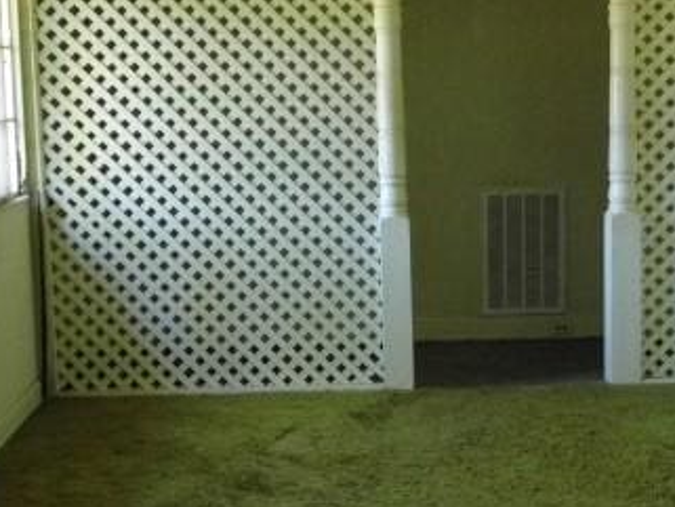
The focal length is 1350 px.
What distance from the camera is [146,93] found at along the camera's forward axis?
20.8ft

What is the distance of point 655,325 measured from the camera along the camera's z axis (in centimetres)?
647

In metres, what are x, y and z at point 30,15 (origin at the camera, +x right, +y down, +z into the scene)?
(-1.41, -1.09, 6.27)

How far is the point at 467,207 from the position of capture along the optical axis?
7.94m

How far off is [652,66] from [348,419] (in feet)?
7.26

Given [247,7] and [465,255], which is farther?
[465,255]

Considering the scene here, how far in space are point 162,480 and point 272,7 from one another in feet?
7.63

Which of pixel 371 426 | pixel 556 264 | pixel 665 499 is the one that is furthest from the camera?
pixel 556 264

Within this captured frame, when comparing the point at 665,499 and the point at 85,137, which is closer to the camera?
the point at 665,499

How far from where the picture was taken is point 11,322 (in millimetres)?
5967

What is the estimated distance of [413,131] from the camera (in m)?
7.93

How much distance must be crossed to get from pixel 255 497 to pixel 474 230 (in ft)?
11.0

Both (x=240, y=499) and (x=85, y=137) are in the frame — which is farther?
(x=85, y=137)

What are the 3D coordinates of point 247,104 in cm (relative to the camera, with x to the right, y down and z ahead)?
(-42, -70, 636)

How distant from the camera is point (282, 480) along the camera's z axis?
516 centimetres

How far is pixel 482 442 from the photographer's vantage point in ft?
18.4

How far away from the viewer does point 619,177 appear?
6.37 meters

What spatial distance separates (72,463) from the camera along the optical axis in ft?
17.8

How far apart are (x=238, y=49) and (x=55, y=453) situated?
204cm

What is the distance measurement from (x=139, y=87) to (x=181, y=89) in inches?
7.7

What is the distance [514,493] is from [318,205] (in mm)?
2000

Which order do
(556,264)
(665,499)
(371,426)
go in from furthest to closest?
(556,264), (371,426), (665,499)

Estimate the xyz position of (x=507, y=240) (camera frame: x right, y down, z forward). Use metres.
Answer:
(1.01, -0.07, 7.95)
